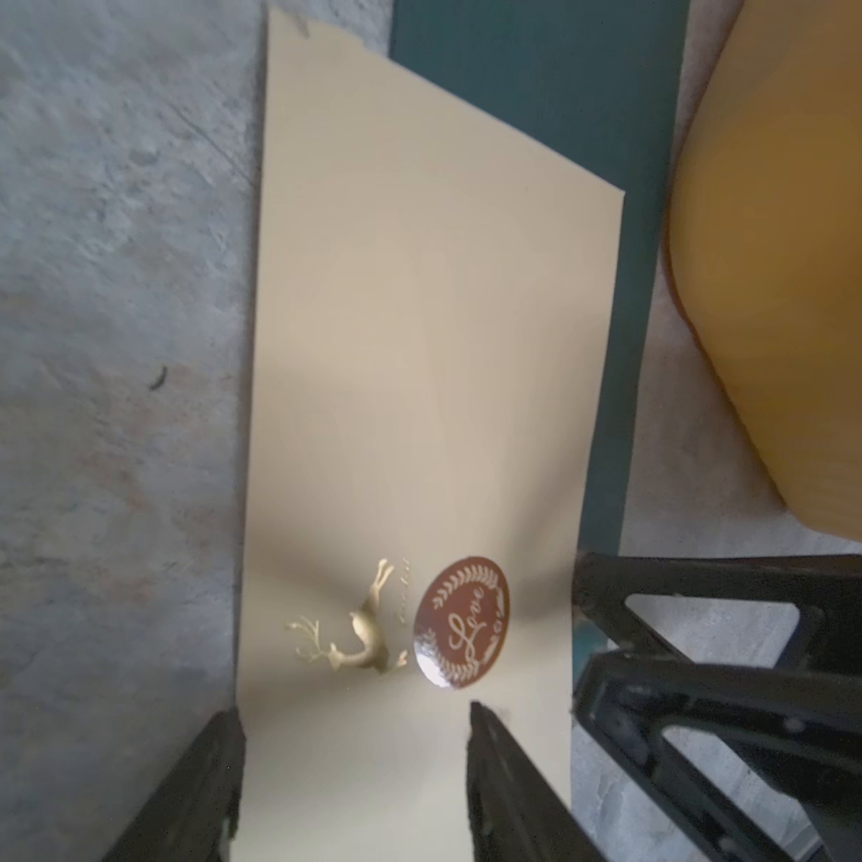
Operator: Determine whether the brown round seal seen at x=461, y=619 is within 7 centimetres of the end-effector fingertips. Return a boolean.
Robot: True
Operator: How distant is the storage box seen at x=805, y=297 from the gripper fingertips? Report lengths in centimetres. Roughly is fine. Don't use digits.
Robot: Fifteen centimetres
